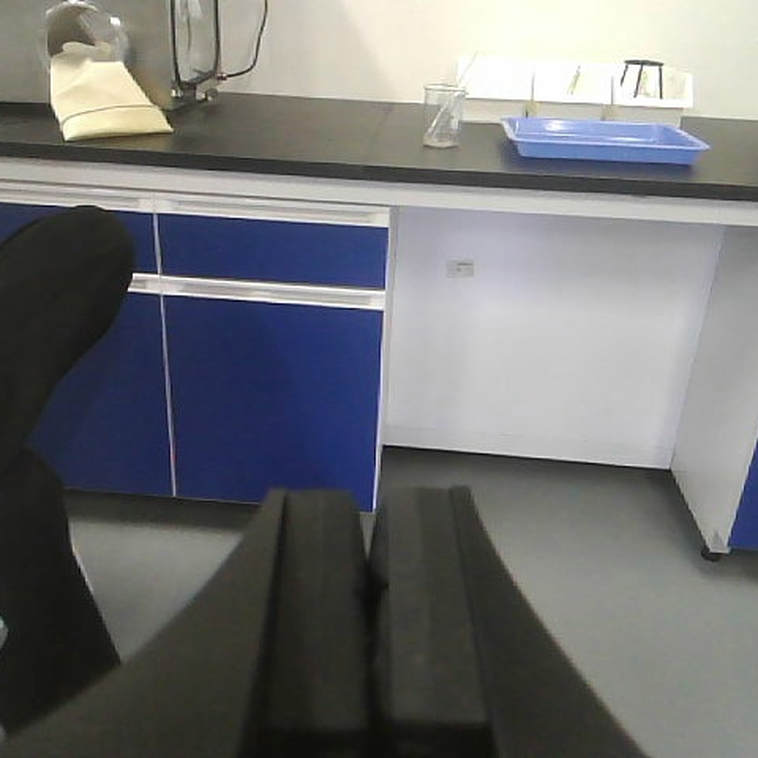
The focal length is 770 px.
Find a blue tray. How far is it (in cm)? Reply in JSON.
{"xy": [681, 146], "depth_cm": 123.4}
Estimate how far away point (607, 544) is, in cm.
154.1
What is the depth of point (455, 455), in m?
1.811
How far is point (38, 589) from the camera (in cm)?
80.2
